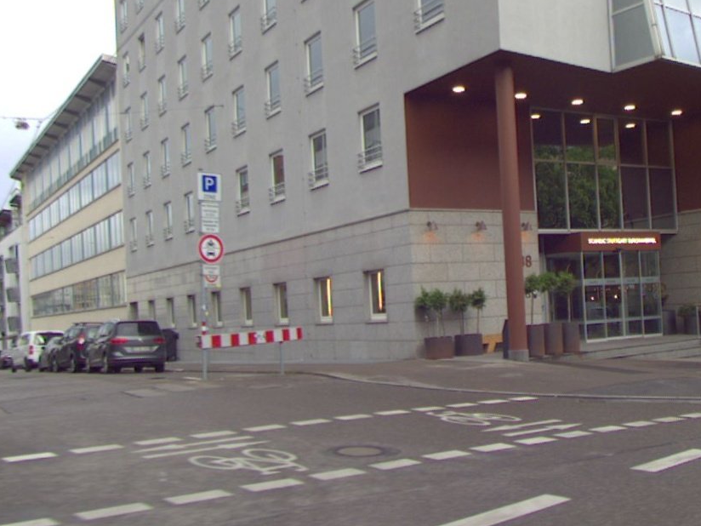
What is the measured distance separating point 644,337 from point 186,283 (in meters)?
20.4

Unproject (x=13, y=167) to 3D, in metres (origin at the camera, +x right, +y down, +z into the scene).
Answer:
(-29.90, -8.14, 76.43)

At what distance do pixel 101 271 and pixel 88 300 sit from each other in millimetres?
4509

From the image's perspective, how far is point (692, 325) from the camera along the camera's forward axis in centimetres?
2473

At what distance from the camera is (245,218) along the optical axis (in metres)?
30.8

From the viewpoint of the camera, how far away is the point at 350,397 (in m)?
13.1

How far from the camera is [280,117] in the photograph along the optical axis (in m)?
27.9

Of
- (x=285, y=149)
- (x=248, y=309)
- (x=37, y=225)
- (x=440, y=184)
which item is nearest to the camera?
(x=440, y=184)

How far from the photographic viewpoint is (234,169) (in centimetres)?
3156

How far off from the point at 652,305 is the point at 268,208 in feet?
42.6

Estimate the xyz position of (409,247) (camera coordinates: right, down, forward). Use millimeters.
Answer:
(1499, -377, 21092)

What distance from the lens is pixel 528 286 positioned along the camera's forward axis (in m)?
19.1

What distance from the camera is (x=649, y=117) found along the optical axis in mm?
25874

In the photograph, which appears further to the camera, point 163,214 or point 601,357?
point 163,214

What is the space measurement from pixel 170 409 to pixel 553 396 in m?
5.89

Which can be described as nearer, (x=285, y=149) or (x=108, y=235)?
(x=285, y=149)

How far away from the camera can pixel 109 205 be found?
160ft

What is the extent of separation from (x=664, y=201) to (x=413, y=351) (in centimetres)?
1075

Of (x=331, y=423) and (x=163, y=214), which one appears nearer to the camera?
(x=331, y=423)

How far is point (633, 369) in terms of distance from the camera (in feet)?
53.1

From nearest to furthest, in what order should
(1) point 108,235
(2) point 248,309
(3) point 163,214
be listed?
(2) point 248,309 < (3) point 163,214 < (1) point 108,235

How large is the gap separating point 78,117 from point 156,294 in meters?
20.9

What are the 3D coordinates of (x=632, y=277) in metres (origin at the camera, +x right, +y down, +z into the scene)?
(8.24, 0.41, 24.34)
